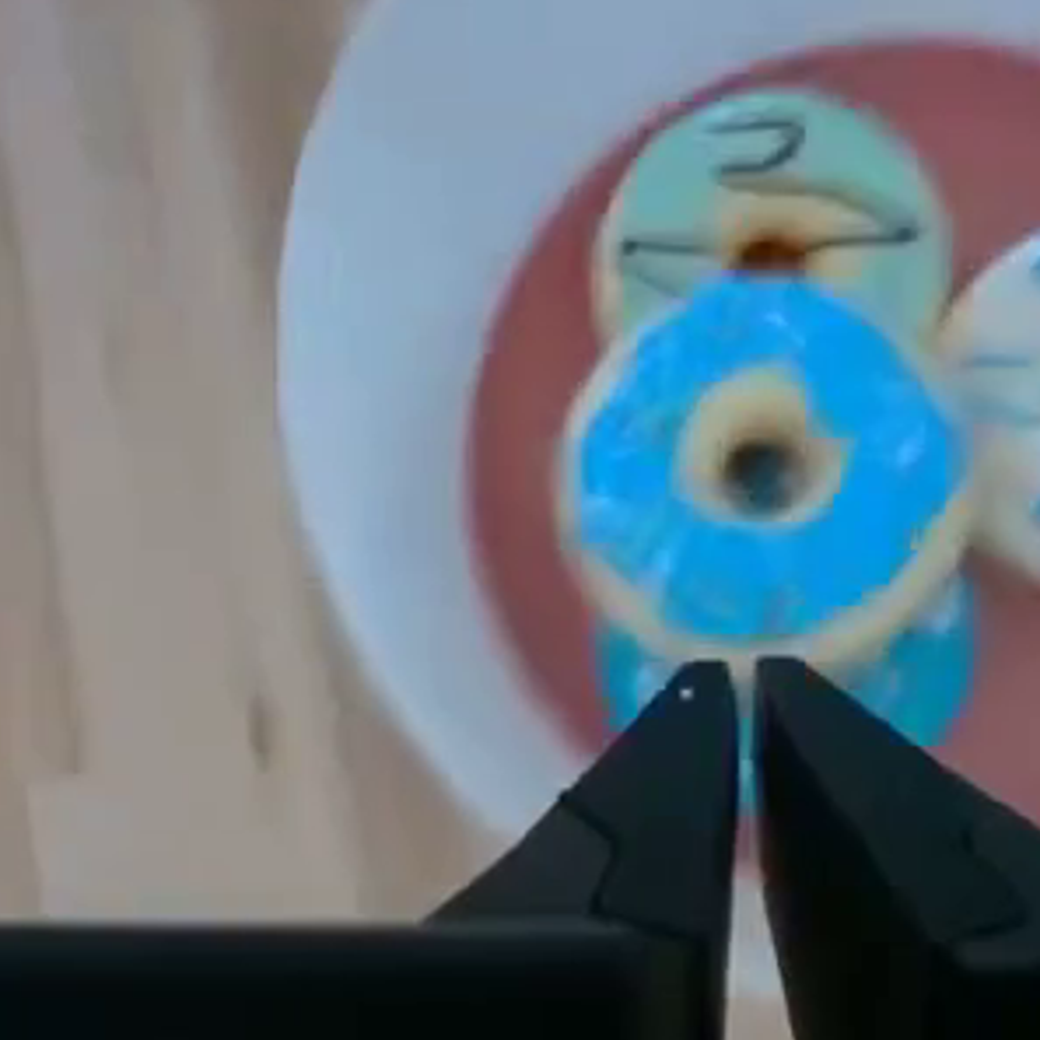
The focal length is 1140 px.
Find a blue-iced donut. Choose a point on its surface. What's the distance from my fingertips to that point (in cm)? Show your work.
Where the fingertips would meet: pixel (750, 717), depth: about 11.0 cm
Blue-iced donut: pixel (765, 502), depth: about 22.1 cm
Forward = object depth - fingertip depth = 22.1 - 11.0 = 11.1 cm
Right of the fingertips: about 1.3 cm
Down from the fingertips: about -2.2 cm
Straight-line distance = sqrt(forward^2 + right^2 + down^2) = sqrt(11.1^2 + 1.3^2 + (-2.2)^2) = 11.4 cm
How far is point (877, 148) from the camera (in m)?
0.253
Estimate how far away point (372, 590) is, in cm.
29.9
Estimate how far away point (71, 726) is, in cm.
31.2
